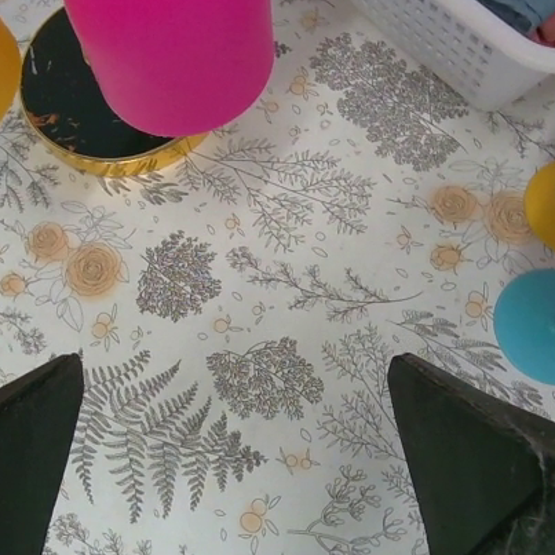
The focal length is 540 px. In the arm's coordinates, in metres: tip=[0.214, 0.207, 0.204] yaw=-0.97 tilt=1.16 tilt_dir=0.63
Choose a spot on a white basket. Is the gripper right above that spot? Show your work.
White basket: pixel (424, 14)
Where the gripper would land: (266, 415)
Error right in the image: about 0.107 m
Error up in the image: about 0.239 m
Image right, in the arm's axes = (cos(yaw), sin(yaw)) = (cos(-0.97), sin(-0.97)) = (0.565, -0.825)
Image up, in the arm's axes = (-sin(yaw), cos(yaw)) = (0.825, 0.565)
Move = error right * image right + error up * image up = 0.107 * (0.565, -0.825) + 0.239 * (0.825, 0.565) = (0.258, 0.047) m
New position = tip + move = (0.214, 0.207) + (0.258, 0.047) = (0.472, 0.254) m
Distance to move = sqrt(0.258^2 + 0.047^2) = 0.262 m
Lined up (within 0.02 m)? 0.262 >= 0.02, so no
